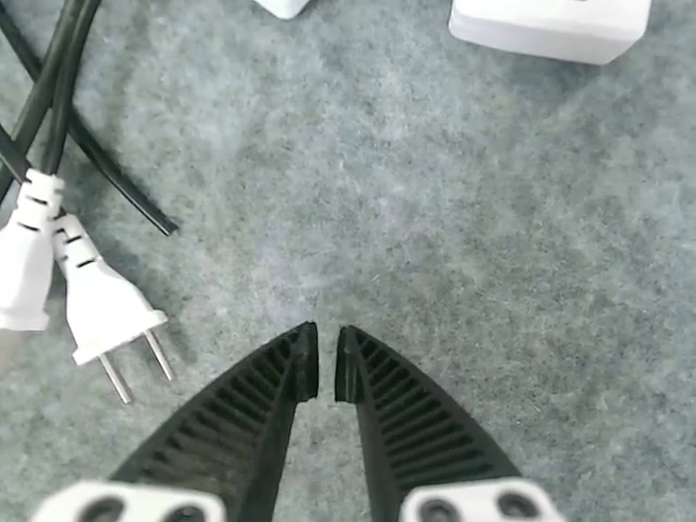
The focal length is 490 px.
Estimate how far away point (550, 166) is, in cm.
15.1
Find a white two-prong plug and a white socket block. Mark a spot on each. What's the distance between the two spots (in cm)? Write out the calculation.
White two-prong plug: at (110, 312), depth ≈ 13.2 cm
White socket block: at (585, 32), depth ≈ 12.8 cm
Gap across the image ≈ 14.5 cm
Depth gap = 13.2 - 12.8 = 0.4 cm
Straight-line distance = √(gap across the image² + depth gap²) = √(14.5² + 0.4²) = 14.5 cm
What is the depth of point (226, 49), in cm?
14.1
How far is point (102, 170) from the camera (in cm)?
13.7
